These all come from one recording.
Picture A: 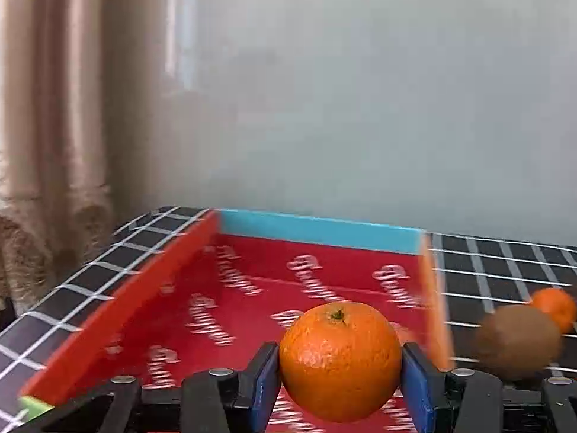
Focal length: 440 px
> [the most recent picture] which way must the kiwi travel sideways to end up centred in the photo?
left
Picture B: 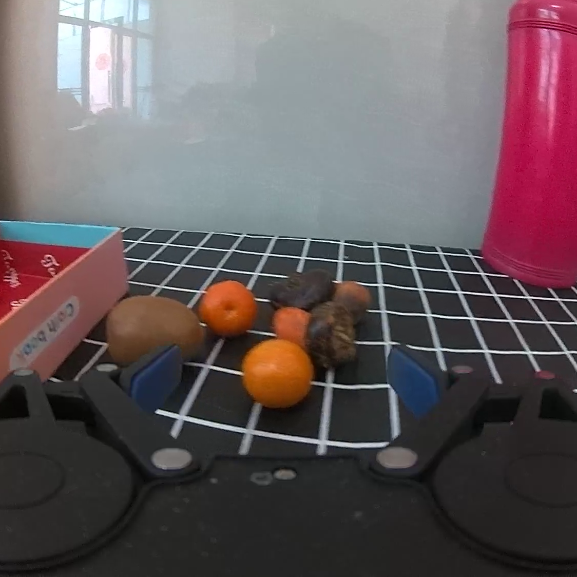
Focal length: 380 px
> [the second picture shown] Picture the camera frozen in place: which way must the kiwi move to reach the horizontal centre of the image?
right
